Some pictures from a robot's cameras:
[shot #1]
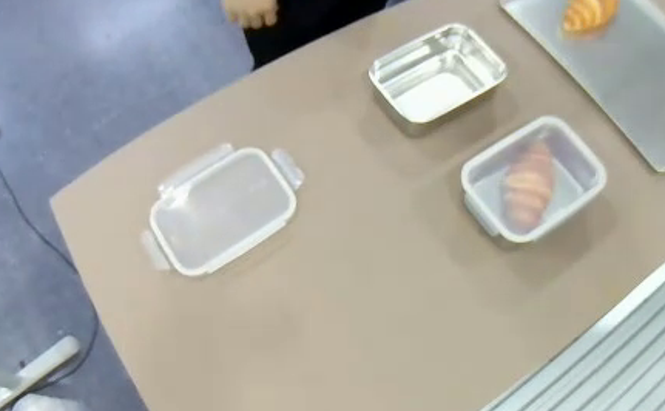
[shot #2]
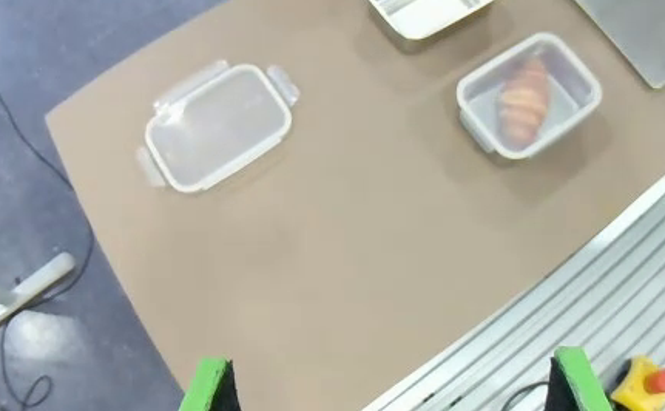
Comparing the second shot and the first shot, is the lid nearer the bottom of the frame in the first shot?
yes

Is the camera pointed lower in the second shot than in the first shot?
yes

